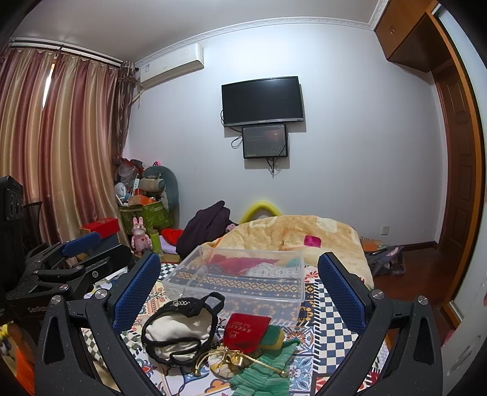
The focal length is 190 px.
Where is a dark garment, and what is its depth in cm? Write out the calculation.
Location: (208, 224)
Edges: (176, 243), (229, 211)
Size in the image = √((229 - 176)² + (243 - 211)²) = 62 px
Actual size ≈ 38.5 cm
Distance = focal length · actual size / size in the image = 190 · 38.5 / 62 = 118.0 cm
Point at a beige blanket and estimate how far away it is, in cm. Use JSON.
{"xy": [279, 233], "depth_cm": 91.8}
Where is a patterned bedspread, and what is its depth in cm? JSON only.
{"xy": [325, 338], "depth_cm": 22.5}
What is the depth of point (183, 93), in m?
1.75
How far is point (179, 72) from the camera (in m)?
1.67
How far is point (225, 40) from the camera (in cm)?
149.1
